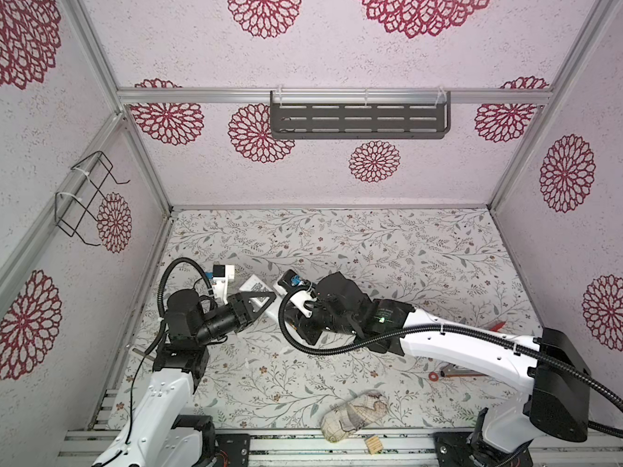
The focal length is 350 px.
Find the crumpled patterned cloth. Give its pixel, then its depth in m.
(361, 410), 0.777 m
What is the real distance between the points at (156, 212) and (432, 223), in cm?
97.3
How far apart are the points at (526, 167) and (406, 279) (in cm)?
53.8
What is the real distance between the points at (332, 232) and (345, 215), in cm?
9.0
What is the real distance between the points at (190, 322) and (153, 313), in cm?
42.4
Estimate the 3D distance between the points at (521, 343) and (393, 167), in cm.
81.1
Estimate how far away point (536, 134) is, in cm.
102.7
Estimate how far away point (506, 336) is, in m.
0.473
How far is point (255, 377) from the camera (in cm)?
86.1
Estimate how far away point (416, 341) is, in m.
0.522
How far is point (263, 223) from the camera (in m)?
1.192
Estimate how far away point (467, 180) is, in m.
1.208
